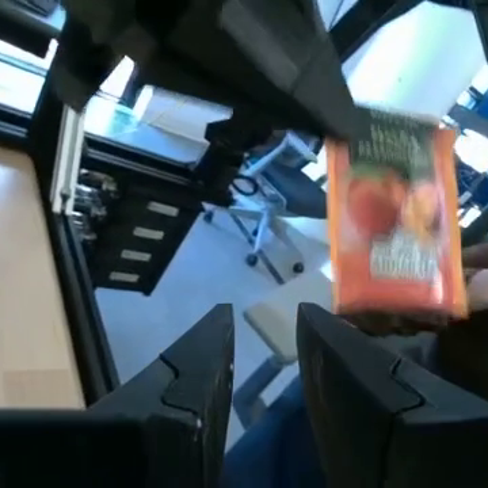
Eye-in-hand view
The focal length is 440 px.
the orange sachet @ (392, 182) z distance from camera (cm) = 18.8
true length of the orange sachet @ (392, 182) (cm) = 8.7
